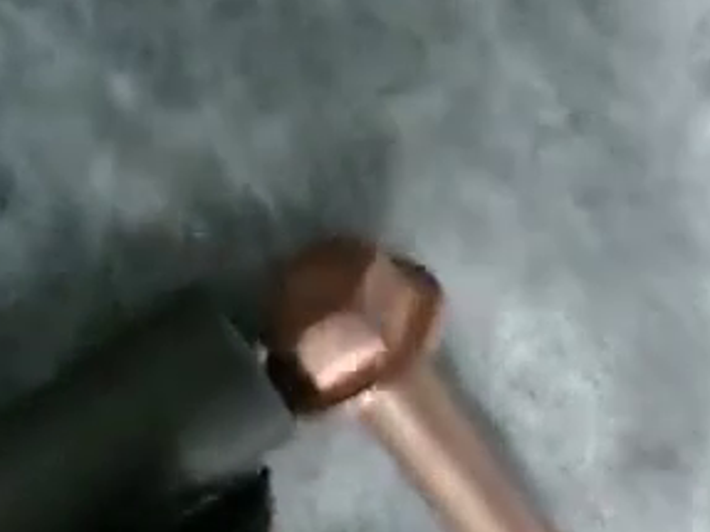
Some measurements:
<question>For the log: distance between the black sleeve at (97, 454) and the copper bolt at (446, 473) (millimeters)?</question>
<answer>approx. 42 mm</answer>
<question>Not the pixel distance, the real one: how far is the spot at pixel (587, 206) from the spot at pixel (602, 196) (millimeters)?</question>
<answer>approx. 2 mm</answer>
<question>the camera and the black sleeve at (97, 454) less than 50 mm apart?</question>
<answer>no</answer>
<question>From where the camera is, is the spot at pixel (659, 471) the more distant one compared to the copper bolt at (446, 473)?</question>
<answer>yes</answer>
